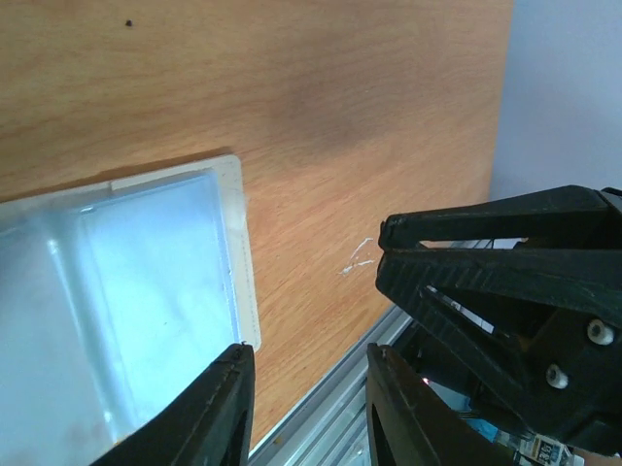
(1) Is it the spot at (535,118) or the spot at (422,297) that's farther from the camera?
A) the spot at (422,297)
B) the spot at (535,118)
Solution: B
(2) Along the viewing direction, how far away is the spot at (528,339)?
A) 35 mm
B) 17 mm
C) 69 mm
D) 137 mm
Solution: D
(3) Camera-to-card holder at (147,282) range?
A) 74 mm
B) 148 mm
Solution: B
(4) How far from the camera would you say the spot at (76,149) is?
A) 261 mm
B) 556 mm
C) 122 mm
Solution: C
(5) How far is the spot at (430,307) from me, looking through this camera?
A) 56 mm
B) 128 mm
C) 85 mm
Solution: B
